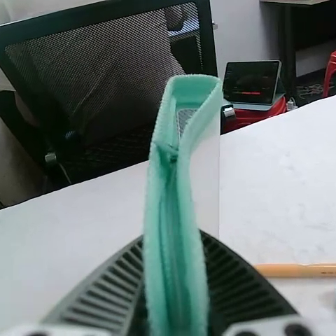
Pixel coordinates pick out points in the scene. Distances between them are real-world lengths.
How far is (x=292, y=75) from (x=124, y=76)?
177.5cm

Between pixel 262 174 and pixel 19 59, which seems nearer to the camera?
pixel 262 174

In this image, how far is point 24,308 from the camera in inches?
12.45

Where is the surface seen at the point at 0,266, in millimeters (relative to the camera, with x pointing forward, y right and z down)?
(378, -192, 113)

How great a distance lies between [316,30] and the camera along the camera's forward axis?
206.1 centimetres

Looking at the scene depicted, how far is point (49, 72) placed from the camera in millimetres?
685

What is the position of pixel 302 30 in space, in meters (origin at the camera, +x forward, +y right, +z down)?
(2.049, 0.891, -0.911)

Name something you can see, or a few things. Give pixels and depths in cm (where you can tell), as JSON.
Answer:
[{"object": "yellow pen", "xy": [322, 269], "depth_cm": 26.7}, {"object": "pouch", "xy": [176, 176]}]

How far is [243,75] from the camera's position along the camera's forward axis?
1.242 meters

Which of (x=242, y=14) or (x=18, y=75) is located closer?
(x=18, y=75)

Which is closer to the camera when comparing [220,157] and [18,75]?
[220,157]

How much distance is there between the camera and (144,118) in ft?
2.639

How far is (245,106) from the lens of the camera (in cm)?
115.5

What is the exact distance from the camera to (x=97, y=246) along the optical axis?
36.3cm

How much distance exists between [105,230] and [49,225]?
0.281ft

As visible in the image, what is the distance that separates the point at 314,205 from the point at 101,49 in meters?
0.544

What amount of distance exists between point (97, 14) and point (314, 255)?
23.12 inches

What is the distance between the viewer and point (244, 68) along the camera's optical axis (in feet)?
4.025
